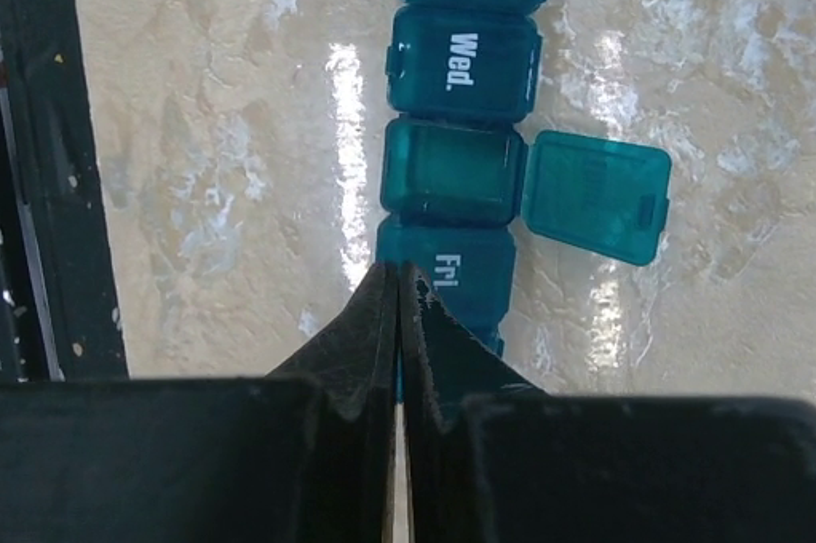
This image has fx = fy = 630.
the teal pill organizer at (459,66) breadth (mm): 28
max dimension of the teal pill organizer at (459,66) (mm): 41
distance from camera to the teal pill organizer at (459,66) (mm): 167
